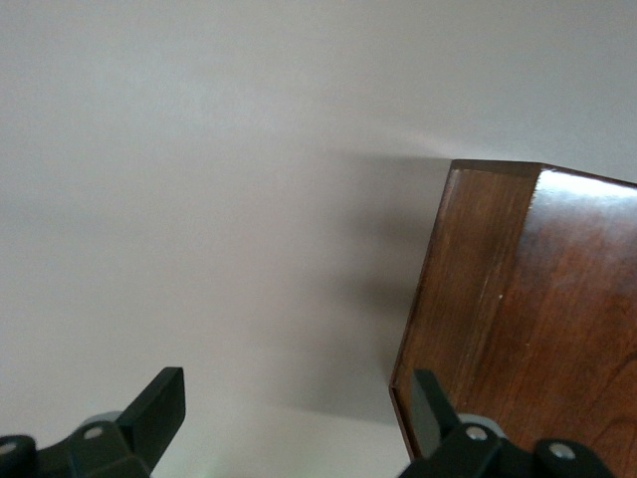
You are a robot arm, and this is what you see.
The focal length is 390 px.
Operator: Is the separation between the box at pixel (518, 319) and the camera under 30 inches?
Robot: yep
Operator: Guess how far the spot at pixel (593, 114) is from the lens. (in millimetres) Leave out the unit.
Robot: 501
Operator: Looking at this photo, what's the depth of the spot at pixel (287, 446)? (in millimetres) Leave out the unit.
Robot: 608
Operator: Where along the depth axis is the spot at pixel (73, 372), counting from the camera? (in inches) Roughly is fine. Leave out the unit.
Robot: 23
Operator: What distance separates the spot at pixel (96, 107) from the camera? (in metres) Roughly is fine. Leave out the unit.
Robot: 0.49
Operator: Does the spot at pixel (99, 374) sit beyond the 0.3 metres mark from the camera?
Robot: yep
